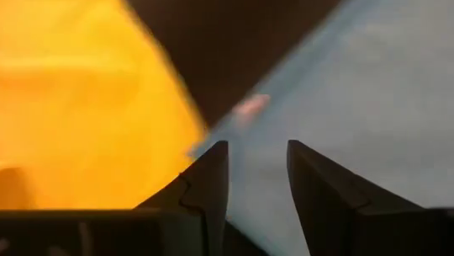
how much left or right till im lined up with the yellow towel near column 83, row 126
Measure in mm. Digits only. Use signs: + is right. -106
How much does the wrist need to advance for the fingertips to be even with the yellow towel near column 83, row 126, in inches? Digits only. 2.4
